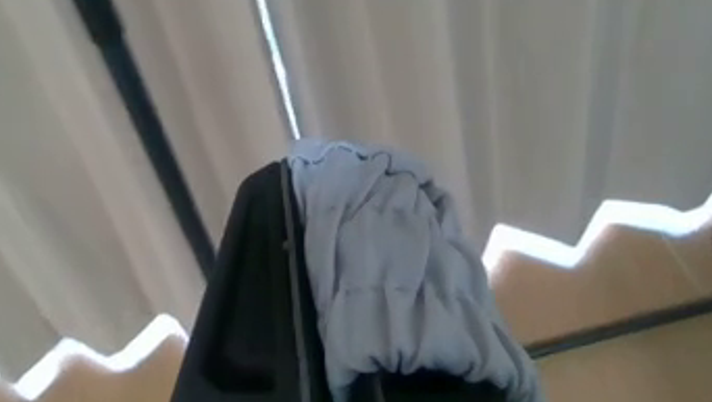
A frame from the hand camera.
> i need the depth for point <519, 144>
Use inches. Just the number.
40.6
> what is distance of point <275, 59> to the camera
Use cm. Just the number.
80.7
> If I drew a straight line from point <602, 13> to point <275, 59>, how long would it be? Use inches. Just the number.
15.5
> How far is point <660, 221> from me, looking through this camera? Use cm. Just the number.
120.3
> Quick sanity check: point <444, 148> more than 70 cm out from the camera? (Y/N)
Y
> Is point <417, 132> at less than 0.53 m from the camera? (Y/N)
N
